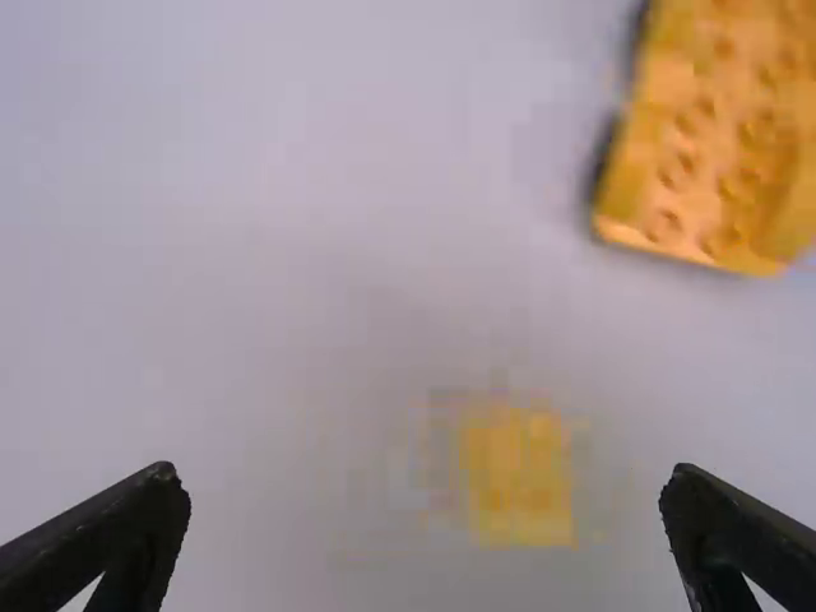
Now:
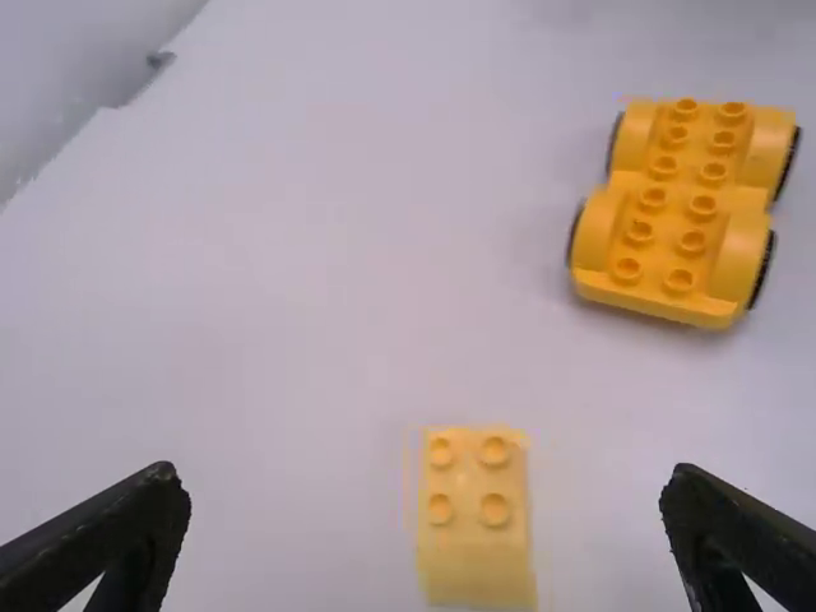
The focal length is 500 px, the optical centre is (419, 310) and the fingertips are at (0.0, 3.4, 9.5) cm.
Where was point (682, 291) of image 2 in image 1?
[726, 248]
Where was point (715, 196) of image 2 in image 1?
[778, 108]
